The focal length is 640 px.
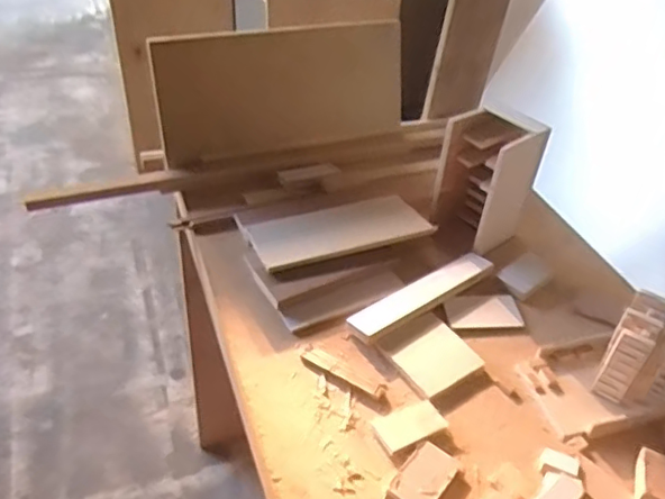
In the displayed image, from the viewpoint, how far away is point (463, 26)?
1.015 meters

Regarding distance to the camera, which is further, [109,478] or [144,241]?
[144,241]

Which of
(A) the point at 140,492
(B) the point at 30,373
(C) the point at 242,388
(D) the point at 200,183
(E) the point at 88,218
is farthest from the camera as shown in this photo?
(E) the point at 88,218

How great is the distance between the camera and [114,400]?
162.1 cm

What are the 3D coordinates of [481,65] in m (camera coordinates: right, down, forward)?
(0.244, -0.301, 1.050)

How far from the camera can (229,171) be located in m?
0.943

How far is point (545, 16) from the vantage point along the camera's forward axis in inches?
61.47

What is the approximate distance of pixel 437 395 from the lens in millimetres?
698

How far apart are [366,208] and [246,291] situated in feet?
0.713

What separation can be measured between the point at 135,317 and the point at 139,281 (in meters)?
0.147

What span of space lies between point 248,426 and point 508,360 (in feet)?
0.991

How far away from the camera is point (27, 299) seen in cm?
185.4

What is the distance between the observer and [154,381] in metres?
1.670

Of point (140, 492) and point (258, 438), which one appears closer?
point (258, 438)

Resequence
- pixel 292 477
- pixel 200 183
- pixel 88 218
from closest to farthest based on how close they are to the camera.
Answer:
1. pixel 292 477
2. pixel 200 183
3. pixel 88 218

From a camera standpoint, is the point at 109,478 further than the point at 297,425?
Yes

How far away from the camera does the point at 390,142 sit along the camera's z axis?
1.010 meters

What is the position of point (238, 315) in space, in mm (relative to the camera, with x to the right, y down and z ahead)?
(-111, 78, 761)

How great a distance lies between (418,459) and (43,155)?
210.2 cm

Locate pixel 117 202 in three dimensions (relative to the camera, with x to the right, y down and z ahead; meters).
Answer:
(-0.728, -0.158, 2.169)

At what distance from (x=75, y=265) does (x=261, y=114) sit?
1.288m

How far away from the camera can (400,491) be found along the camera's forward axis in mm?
599

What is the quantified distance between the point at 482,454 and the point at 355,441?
12.9 cm
